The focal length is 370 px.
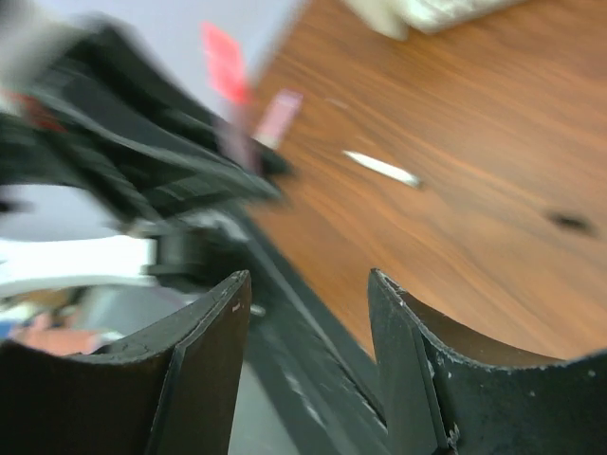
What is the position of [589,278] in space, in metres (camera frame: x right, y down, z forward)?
(0.239, 0.039, 0.317)

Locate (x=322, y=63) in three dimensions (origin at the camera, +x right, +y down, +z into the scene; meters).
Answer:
(0.018, -0.264, 0.576)

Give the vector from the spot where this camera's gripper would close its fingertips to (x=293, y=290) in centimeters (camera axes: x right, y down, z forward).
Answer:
(-2.3, 6.0, 36.0)

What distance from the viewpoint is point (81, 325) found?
0.850 m

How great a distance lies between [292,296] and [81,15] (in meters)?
0.498

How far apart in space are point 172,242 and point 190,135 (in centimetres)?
29.4

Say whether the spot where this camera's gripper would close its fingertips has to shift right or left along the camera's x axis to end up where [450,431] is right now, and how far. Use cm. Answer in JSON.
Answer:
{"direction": "right", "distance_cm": 2.5}

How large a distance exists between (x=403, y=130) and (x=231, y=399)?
1.356ft

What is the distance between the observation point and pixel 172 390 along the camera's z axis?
2.64 inches

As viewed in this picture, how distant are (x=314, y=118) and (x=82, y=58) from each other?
16.13 inches

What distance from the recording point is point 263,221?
577mm

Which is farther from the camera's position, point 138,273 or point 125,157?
point 138,273

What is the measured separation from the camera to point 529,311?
33.8cm

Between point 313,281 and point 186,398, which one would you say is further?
point 313,281

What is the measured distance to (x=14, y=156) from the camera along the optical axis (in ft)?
0.699

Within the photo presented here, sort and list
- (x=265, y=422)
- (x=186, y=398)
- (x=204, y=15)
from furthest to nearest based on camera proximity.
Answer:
(x=204, y=15), (x=265, y=422), (x=186, y=398)

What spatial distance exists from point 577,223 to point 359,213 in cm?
22.7

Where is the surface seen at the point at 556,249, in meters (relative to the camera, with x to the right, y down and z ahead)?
(0.223, 0.015, 0.336)

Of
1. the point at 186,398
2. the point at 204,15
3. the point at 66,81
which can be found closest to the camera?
the point at 186,398

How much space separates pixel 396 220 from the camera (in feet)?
1.441

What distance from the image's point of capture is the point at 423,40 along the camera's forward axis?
47.3cm

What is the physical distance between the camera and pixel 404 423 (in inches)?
3.45

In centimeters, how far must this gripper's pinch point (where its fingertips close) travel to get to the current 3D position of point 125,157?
12.3

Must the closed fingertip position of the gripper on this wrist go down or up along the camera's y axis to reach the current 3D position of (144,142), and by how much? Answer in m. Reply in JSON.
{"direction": "up", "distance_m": 0.062}

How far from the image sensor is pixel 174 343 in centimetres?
7.7

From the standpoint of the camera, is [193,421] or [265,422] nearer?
[193,421]

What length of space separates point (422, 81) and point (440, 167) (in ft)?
0.394
